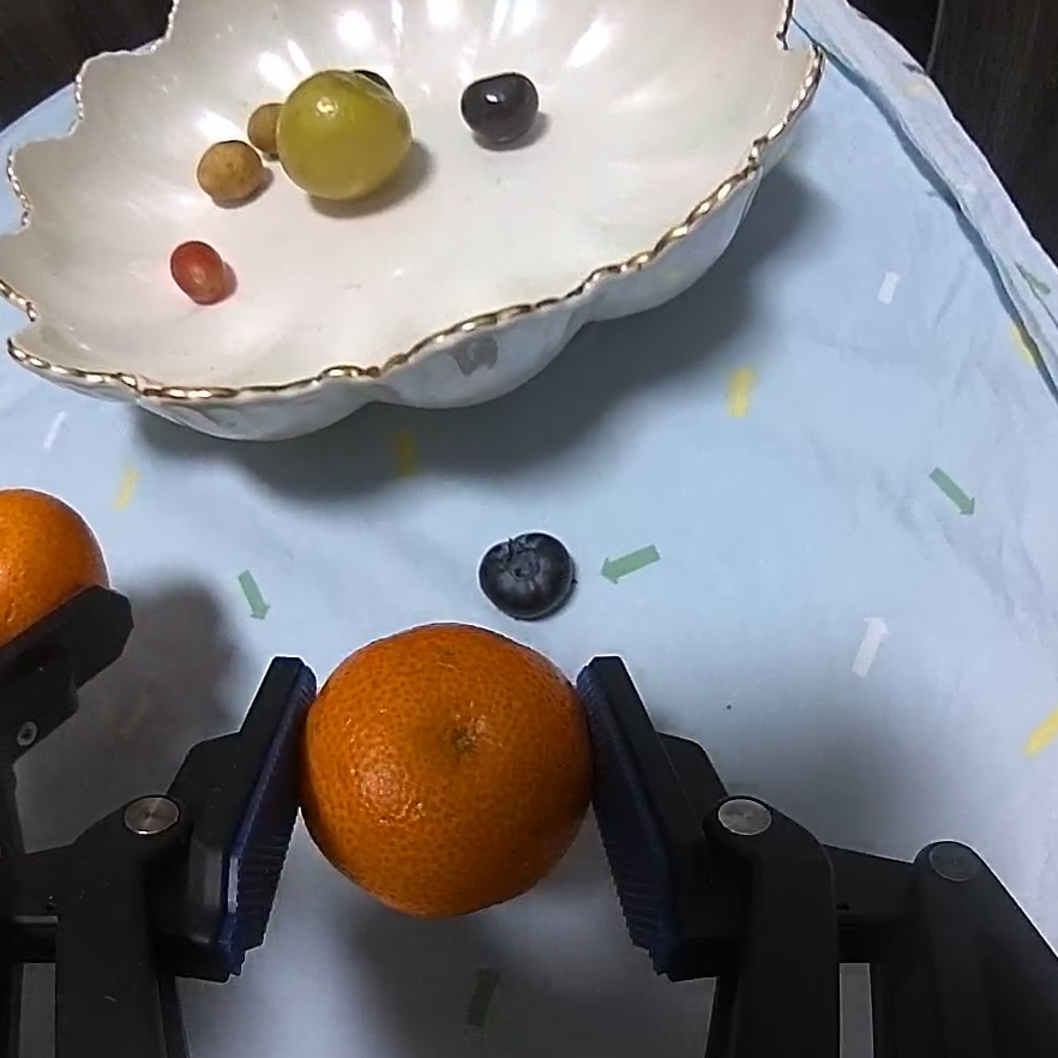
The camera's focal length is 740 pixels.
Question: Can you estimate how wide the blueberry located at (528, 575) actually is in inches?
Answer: about 0.9 inches

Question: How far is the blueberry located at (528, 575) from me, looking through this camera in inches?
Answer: about 6.7 inches

